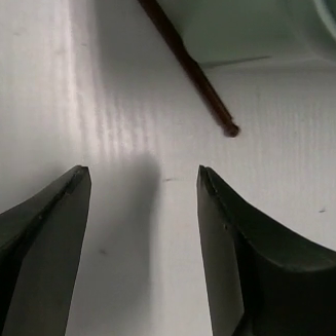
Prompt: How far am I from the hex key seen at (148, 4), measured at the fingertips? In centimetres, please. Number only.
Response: 7.6

